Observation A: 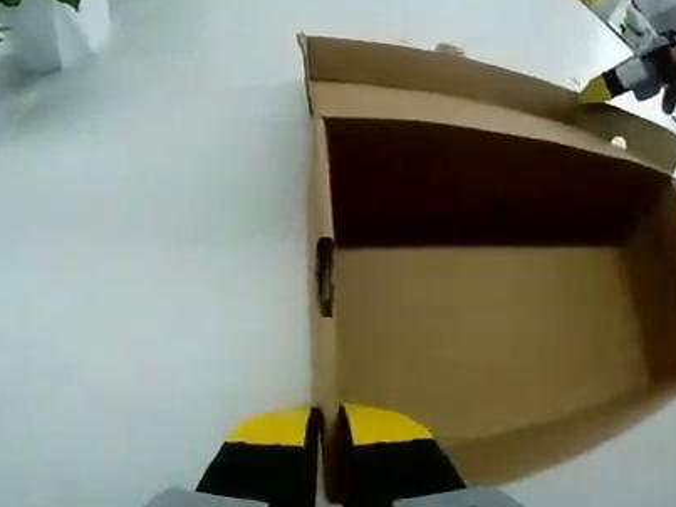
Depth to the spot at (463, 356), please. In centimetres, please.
roughly 18.7 cm
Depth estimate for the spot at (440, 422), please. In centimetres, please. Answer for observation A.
roughly 17.0 cm
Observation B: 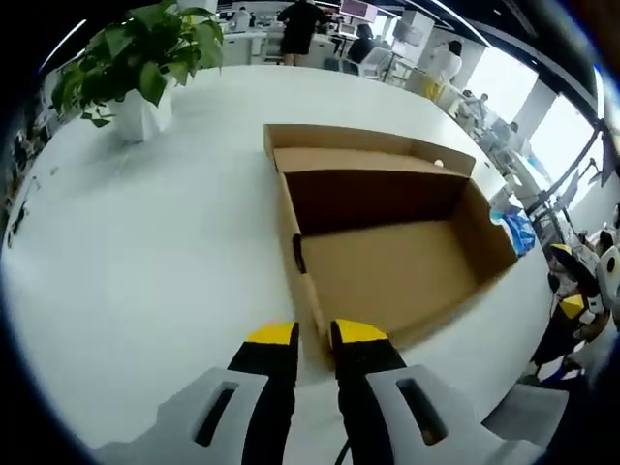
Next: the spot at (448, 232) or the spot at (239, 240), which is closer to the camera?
the spot at (239, 240)
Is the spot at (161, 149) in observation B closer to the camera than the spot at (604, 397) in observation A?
no
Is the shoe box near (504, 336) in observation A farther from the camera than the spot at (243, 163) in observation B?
no
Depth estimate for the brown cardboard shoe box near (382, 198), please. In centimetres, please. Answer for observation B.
roughly 22.6 cm
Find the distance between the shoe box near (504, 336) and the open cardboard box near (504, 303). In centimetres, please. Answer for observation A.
roughly 2.2 cm
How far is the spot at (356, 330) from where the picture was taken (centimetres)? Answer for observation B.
roughly 9.4 cm
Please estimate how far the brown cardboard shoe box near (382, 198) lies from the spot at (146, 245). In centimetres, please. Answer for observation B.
roughly 29.4 cm
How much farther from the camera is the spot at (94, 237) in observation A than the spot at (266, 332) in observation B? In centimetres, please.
11.3 cm
